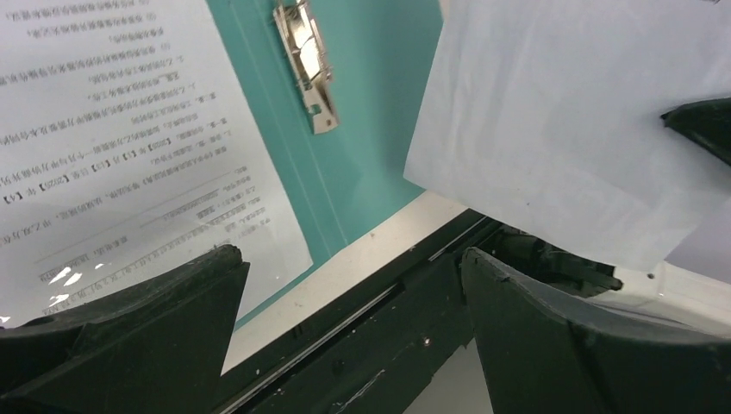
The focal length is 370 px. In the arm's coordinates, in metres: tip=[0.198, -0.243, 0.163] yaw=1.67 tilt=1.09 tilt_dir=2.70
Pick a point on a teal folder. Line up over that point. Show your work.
Teal folder: at (339, 166)
Where the gripper would land: (205, 231)
Offset right in the picture: about 0.117 m
Offset up in the picture: about 0.053 m
Picture right, in the arm's axes = (cos(yaw), sin(yaw)) = (cos(1.67), sin(1.67)) = (-0.099, 0.995)
Picture up, in the arm's axes = (-sin(yaw), cos(yaw)) = (-0.995, -0.099)
Move = offset right * picture right + offset up * picture up = 0.117 * (-0.099, 0.995) + 0.053 * (-0.995, -0.099) = (-0.064, 0.111) m
Goal = tip + move = (0.198, -0.243) + (-0.064, 0.111) = (0.134, -0.132) m
Distance to move = sqrt((-0.064)^2 + 0.111^2) = 0.128 m
Lined up already (within 0.02 m)? 0.128 >= 0.02, so no
